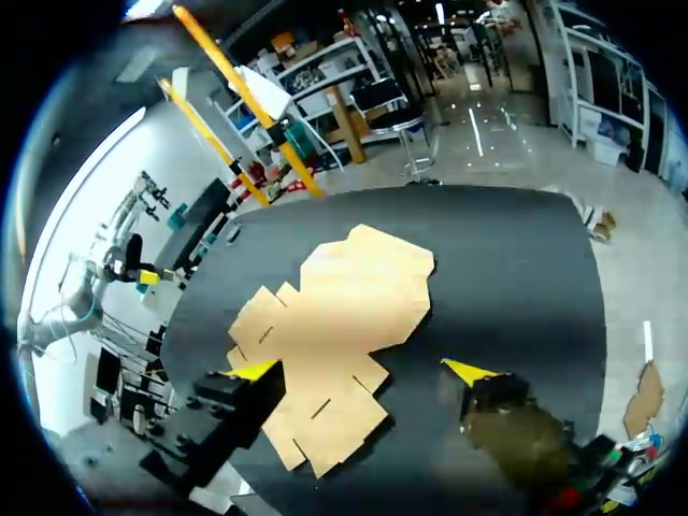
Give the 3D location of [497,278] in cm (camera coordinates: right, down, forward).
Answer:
(20.0, 0.4, 28.5)

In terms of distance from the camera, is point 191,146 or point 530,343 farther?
point 191,146

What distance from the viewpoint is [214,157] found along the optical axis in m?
2.623

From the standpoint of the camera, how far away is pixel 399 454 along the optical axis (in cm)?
20.9

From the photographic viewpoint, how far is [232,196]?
3.108 m

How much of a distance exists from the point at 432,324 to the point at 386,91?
5.183 feet

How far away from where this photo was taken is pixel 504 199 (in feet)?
1.160

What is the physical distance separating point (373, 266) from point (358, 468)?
32.0cm

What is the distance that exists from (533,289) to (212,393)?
0.356 meters

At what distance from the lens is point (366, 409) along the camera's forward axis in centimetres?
25.8

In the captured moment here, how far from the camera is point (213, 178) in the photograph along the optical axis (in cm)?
270.8

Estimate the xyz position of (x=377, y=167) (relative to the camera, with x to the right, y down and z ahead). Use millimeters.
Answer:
(189, -1129, 2139)

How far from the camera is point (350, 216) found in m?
0.502

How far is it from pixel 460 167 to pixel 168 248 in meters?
2.704

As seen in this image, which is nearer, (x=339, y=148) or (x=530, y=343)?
(x=530, y=343)

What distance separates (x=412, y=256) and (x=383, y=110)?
238.6 cm

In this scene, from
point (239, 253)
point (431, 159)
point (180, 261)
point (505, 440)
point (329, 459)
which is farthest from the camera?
point (431, 159)

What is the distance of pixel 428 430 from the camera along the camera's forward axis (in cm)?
21.5

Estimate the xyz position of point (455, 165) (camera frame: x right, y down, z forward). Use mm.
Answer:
(854, -992, 1708)

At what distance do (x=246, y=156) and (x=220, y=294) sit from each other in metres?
3.440

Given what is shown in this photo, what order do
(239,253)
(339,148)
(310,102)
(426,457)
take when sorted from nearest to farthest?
(426,457)
(239,253)
(310,102)
(339,148)

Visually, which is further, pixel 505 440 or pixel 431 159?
pixel 431 159

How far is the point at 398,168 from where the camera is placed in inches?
77.95
